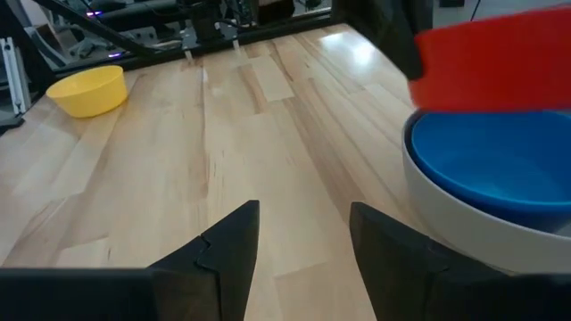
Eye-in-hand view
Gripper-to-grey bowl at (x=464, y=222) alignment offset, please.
9.6 cm to the right and 3.7 cm down to line up with the grey bowl at (x=464, y=222).
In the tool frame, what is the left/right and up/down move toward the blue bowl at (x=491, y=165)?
The alignment correction needed for the blue bowl at (x=491, y=165) in the gripper's frame is 15.9 cm to the right and 2.9 cm down.
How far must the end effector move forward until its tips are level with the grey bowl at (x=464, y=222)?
Approximately 5.0 cm.
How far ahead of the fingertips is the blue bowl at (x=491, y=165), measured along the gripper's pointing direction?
Close to 12.3 cm.
